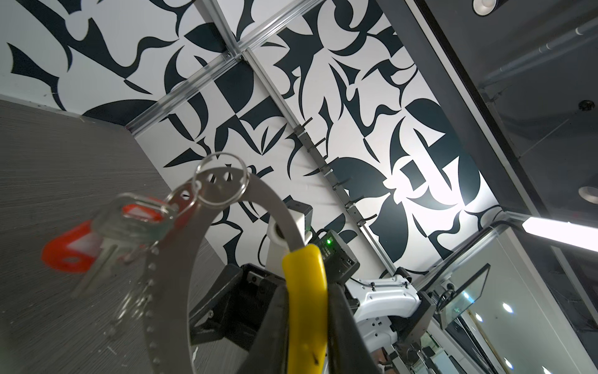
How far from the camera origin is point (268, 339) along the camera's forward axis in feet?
0.200

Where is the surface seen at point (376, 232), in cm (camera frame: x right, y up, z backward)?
(26.0, -18.8, -77.8)

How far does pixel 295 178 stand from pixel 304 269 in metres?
0.669

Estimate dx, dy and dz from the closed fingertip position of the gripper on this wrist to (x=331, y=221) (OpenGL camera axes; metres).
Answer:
(0.091, -0.094, -0.671)

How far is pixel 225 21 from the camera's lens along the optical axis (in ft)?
1.846

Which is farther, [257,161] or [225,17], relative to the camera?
[257,161]

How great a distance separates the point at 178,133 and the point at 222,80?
228 mm

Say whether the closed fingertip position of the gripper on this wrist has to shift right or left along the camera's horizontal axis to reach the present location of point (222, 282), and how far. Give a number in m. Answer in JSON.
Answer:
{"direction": "left", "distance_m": 0.081}

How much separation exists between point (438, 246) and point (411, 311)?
461mm

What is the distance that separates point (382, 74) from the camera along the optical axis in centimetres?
75.9

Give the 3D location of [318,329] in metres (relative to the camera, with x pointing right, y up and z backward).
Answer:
(0.004, -0.045, -0.067)

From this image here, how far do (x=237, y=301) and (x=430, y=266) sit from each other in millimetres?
808

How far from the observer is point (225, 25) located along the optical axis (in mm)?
570

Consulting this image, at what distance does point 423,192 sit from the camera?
2.570 ft

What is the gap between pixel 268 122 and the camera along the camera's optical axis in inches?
29.08

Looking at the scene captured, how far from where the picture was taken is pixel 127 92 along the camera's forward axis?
0.574 m

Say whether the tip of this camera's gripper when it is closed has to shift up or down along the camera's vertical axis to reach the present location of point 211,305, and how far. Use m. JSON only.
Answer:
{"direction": "down", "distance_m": 0.054}

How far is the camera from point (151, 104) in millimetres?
673

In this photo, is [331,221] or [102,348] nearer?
[102,348]

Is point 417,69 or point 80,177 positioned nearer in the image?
point 80,177

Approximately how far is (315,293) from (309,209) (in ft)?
0.484

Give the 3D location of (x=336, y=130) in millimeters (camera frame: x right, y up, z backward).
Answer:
(108, 162, -755)

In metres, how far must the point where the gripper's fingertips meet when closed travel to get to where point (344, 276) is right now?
0.222

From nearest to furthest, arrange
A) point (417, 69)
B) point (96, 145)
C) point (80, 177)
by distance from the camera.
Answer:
point (80, 177) → point (96, 145) → point (417, 69)

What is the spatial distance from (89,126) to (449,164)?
1.107 metres

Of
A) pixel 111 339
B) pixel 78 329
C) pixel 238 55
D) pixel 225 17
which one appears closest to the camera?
pixel 78 329

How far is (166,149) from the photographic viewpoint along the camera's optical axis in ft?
2.364
